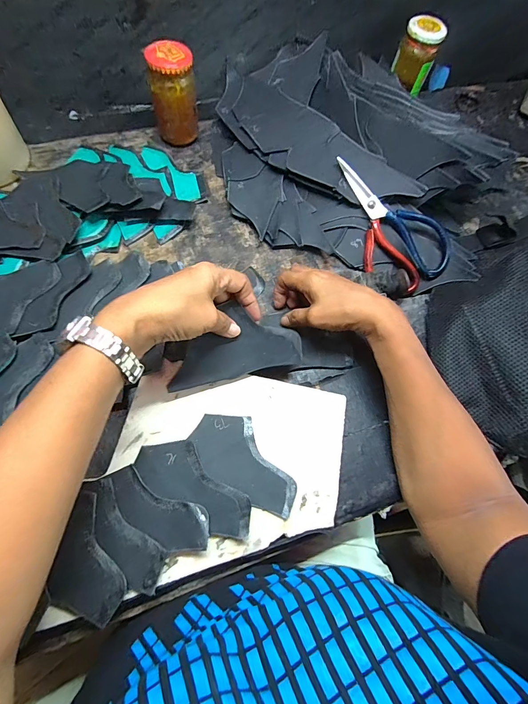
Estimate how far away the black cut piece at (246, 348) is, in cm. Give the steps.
Edge pixels: (167, 358), (293, 331)
True span: about 13.3 cm
Apparent span = sqrt((293 - 167)^2 + (358 - 331)^2) = 129 px
Focal length: about 330 px
Depth = focal length * true span / apparent span = 330 * 13.3 / 129 = 34.0 cm
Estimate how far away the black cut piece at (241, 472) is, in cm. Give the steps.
Edge pixels: (209, 414), (285, 520)
True span: about 12.5 cm
Apparent span = sqrt((285 - 209)^2 + (520 - 414)^2) = 130 px
Depth = focal length * true span / apparent span = 330 * 12.5 / 130 = 31.7 cm
